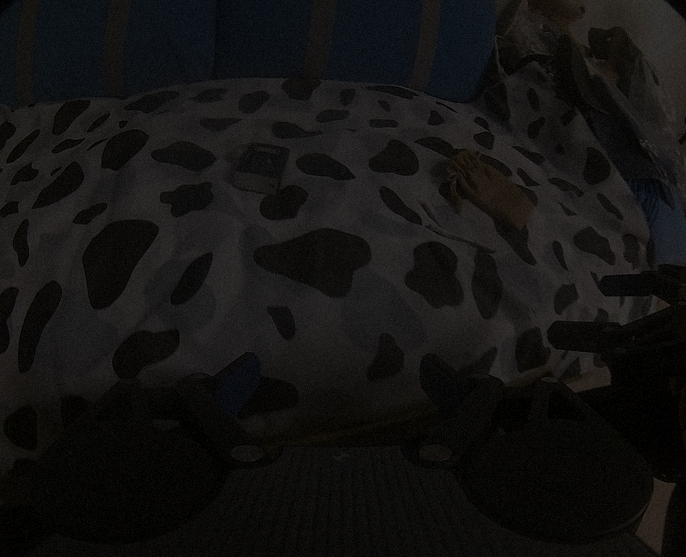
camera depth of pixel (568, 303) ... 0.327 metres
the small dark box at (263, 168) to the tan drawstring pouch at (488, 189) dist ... 0.283 metres
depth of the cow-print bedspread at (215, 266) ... 0.254 metres
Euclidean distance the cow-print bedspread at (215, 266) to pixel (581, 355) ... 0.500 metres
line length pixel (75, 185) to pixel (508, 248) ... 0.540 metres
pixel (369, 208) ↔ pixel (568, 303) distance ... 0.278 metres
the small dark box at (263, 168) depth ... 0.316 metres
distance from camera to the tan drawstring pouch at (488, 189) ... 0.374 metres
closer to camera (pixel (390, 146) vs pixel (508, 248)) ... pixel (508, 248)
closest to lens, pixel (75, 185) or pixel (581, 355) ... pixel (75, 185)
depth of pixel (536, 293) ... 0.316 metres
